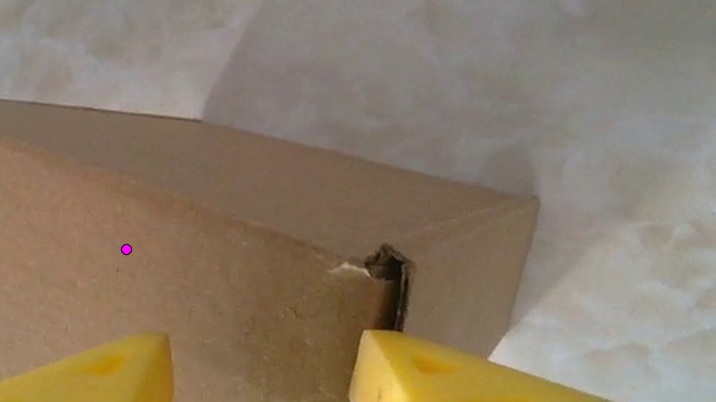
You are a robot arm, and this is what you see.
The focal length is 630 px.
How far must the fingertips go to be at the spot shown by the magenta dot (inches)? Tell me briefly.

The gap is 1.4 inches.

